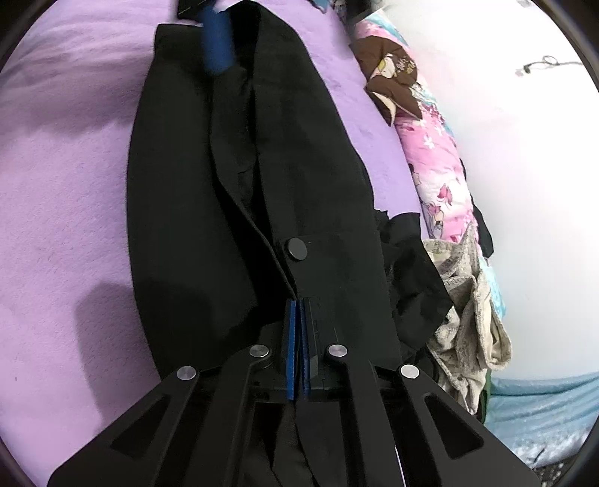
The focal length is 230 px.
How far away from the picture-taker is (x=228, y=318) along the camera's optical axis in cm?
13.8

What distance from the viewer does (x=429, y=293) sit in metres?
0.331

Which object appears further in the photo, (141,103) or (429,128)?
(429,128)

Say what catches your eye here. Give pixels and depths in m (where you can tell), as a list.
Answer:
- purple blanket (64, 187)
- pink patterned quilt (434, 157): 0.645 m
- beige crumpled cloth (468, 311): 0.331 m
- round black button (296, 249): 0.155 m
- black garment (232, 180): 0.163 m

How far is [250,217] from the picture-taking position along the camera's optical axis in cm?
15.9

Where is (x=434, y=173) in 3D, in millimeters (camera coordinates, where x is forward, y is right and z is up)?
(644, 466, 256)

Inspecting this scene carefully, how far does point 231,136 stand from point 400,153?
25.13 inches

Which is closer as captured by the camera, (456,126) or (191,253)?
(191,253)

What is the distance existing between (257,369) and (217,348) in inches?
2.65

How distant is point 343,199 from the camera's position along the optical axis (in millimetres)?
180

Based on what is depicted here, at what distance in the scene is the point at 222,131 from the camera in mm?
168

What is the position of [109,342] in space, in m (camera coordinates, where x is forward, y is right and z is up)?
(0.109, -0.124, -0.062)

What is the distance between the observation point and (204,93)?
16.6 centimetres

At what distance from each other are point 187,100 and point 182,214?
0.357 ft

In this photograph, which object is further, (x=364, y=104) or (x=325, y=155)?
(x=364, y=104)

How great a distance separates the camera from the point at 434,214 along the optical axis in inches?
25.62

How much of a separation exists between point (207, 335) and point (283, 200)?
0.354 feet

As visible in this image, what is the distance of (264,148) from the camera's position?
0.575ft
